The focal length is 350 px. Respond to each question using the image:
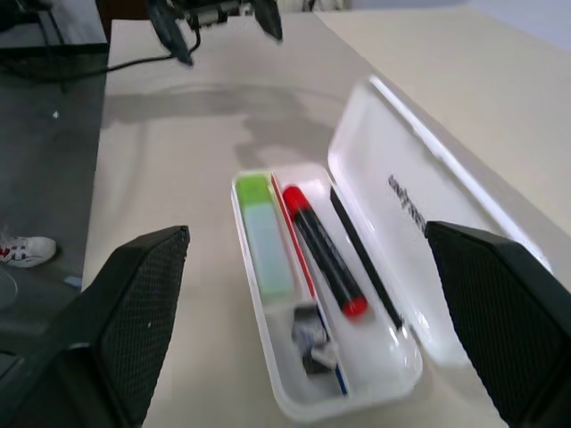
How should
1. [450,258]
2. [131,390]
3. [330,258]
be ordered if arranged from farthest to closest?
[330,258] > [450,258] > [131,390]

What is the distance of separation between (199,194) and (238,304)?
0.397 ft

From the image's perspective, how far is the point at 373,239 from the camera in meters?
0.27

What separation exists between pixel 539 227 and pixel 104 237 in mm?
358

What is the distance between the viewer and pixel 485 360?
0.07 metres

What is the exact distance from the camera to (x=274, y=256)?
25.6 centimetres

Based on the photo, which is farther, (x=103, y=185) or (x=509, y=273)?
(x=103, y=185)

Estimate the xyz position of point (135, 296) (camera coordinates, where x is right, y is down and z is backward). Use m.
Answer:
(-0.027, 0.016, -0.066)

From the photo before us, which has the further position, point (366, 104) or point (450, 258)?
point (366, 104)

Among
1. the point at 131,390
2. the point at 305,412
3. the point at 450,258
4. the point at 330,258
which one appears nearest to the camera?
the point at 131,390

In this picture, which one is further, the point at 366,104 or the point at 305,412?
the point at 366,104

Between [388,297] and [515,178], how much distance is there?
21.2 centimetres

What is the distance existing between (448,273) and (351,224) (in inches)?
7.72

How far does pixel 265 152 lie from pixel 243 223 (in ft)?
0.39

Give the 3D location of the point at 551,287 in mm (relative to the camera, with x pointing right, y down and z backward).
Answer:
(49, 13, -63)

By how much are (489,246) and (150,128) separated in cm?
38.2

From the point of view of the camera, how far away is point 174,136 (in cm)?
38.0

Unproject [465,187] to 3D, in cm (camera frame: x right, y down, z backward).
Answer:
(10.3, -1.4, -19.5)

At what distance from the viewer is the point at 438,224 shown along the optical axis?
0.10 metres

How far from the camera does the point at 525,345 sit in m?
0.06

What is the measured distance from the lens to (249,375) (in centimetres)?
19.5

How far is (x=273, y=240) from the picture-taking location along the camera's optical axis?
10.44 inches

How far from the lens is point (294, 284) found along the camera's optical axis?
24.1cm
